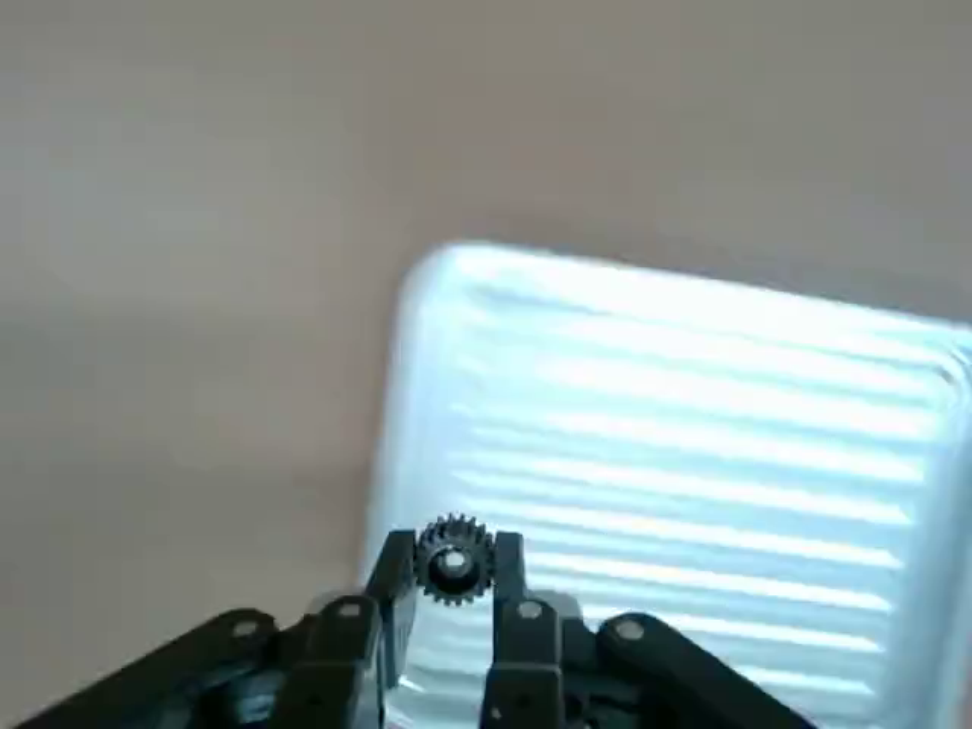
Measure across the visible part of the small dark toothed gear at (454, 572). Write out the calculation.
True size ≈ 2.2 cm
Opposite edges: (454, 517), (454, 605)
Size in the image = 605 − 517 = 88 px
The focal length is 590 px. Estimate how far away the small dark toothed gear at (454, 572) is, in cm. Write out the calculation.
Distance from the camera = focal length × true size ÷ size in the image = 590 × 2.2 ÷ 88 = 14.8 cm
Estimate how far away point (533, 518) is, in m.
0.245
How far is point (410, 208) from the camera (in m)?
0.235
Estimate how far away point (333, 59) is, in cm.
22.8
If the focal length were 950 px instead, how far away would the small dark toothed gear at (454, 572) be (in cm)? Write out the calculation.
Distance from the camera = focal length × true size ÷ size in the image = 950 × 2.2 ÷ 88 = 23.8 cm
